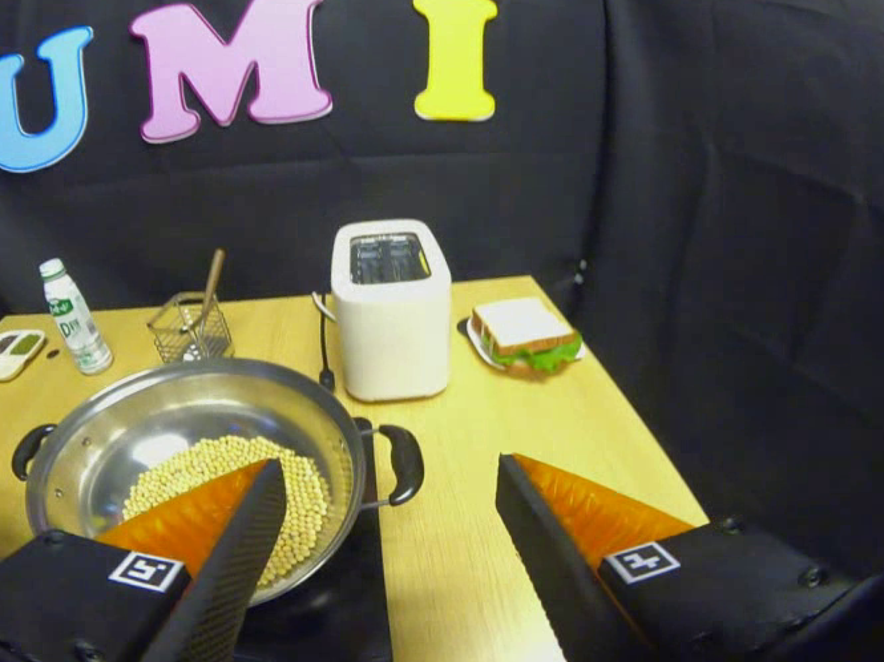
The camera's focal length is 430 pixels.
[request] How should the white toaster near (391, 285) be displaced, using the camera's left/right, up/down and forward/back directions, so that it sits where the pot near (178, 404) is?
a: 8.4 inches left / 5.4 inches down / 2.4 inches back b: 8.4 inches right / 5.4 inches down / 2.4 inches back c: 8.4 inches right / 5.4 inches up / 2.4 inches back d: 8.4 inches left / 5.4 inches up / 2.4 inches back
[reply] a
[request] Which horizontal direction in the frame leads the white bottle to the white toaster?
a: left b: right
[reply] b
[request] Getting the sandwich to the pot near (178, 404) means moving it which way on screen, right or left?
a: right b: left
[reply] b
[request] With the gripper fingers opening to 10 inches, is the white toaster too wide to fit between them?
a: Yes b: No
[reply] b
